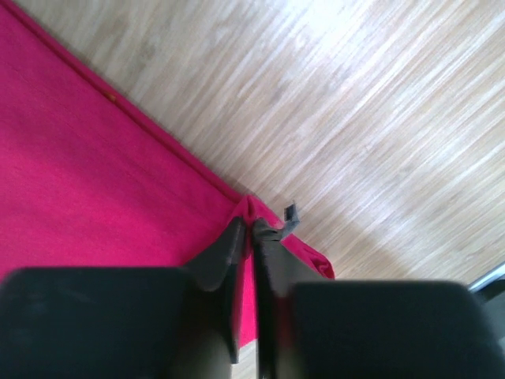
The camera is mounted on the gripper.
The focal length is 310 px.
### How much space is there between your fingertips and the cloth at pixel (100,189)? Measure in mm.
73 millimetres

